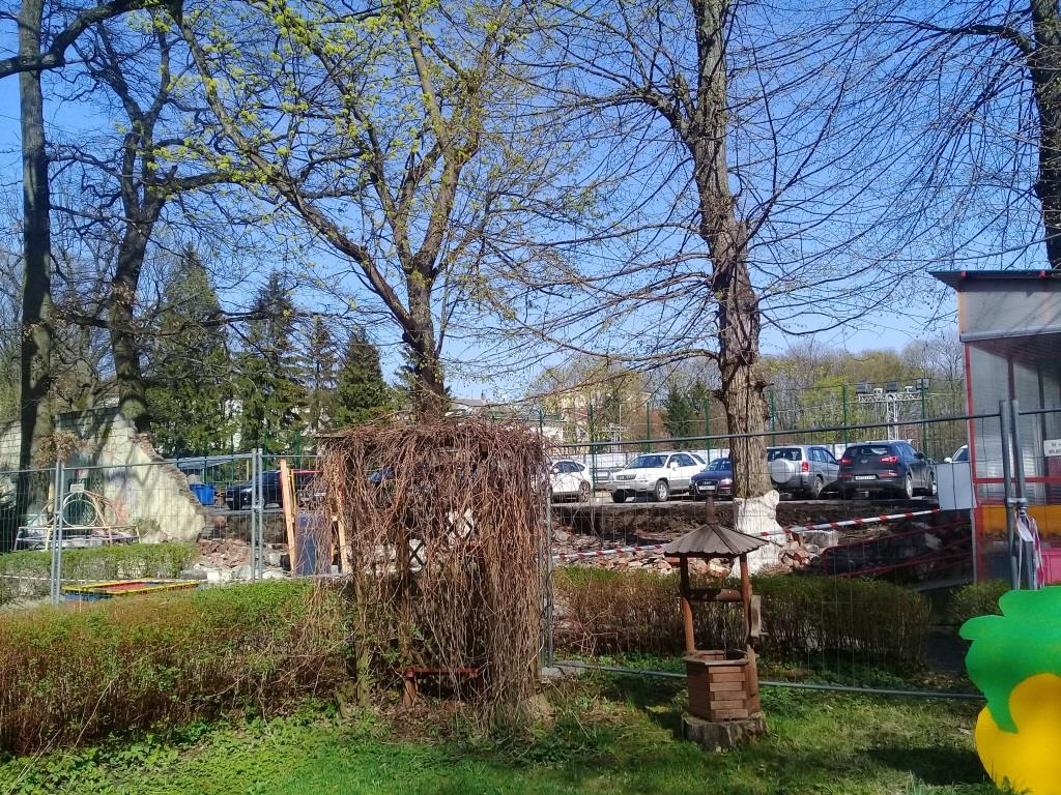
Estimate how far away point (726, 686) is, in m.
5.75
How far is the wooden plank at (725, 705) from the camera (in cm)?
576.5
